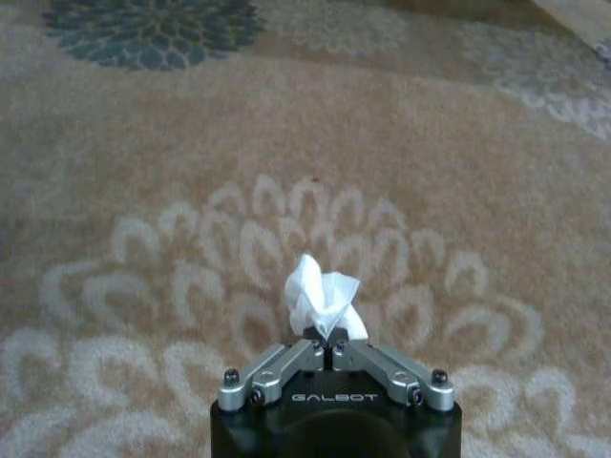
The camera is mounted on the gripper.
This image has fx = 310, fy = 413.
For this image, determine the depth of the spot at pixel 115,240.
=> About 0.267 m
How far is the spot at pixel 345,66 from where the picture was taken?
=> About 0.511 m
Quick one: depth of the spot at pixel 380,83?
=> About 0.488 m
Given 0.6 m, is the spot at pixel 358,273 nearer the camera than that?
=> Yes
